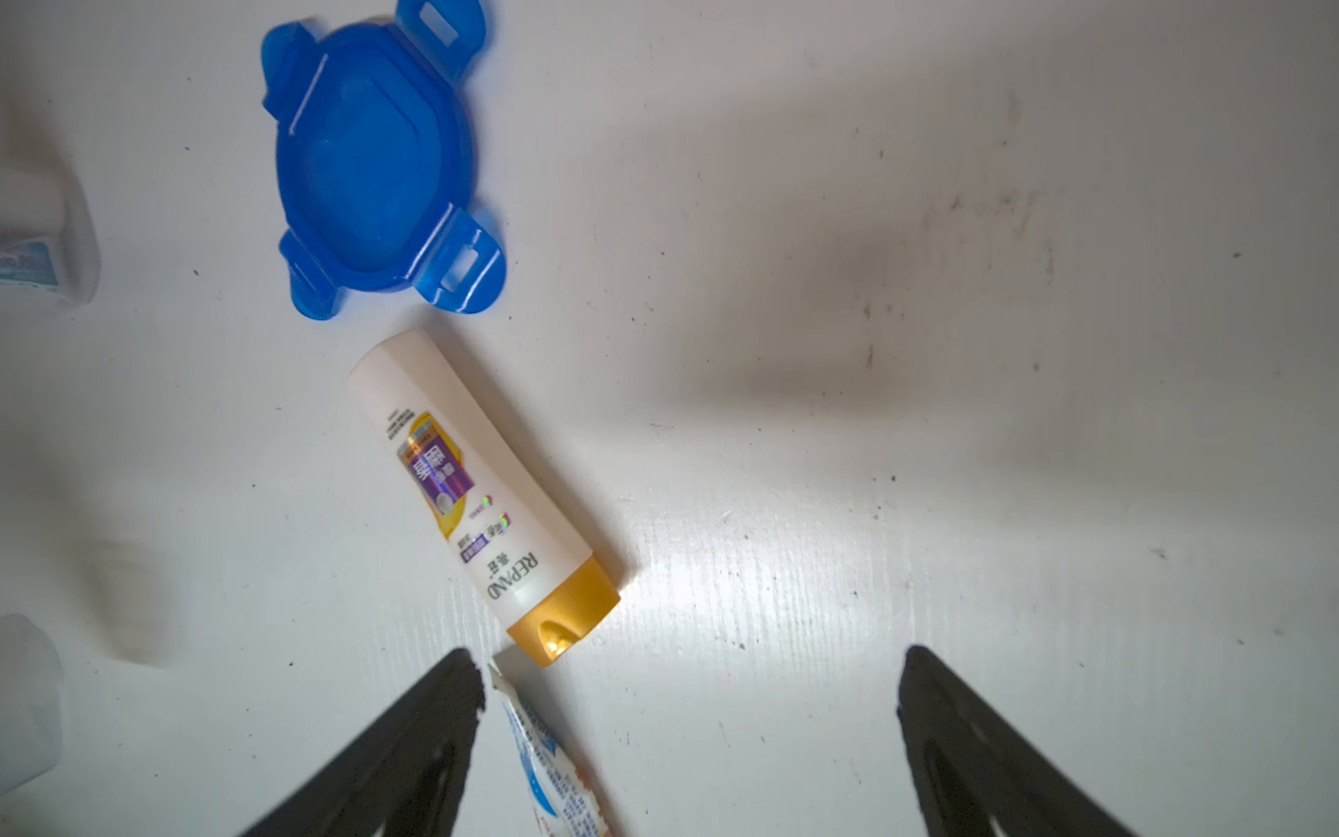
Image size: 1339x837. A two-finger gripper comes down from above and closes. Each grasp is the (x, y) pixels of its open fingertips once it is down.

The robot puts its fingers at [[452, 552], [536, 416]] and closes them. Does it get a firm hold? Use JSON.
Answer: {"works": true}

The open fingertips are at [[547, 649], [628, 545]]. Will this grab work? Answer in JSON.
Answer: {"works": false, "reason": "off_balance"}

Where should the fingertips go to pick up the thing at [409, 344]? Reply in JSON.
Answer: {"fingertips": [[422, 518], [546, 406]]}

